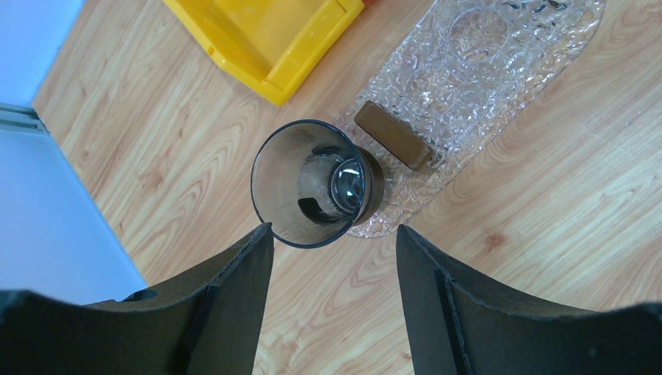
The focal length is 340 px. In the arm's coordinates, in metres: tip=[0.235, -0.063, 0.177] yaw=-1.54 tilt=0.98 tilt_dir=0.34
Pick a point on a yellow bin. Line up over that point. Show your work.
Yellow bin: pixel (265, 38)
Going straight down, the gripper lands at: (412, 214)
Gap right in the image ≈ -0.153 m
Gap up in the image ≈ 0.182 m
Image right, in the arm's axes = (cos(yaw), sin(yaw)) = (cos(-1.54), sin(-1.54)) = (0.031, -1.000)
Image up, in the arm's axes = (-sin(yaw), cos(yaw)) = (1.000, 0.031)
Move = gap right · image right + gap up · image up = -0.153 · (0.031, -1.000) + 0.182 · (1.000, 0.031) = (0.177, 0.159) m
Target = tip + move = (0.235, -0.063) + (0.177, 0.159) = (0.412, 0.096) m
Length of the move = √(0.177² + 0.159²) = 0.238 m
Lined up before moving (within 0.02 m)? 0.238 ≥ 0.02, so no
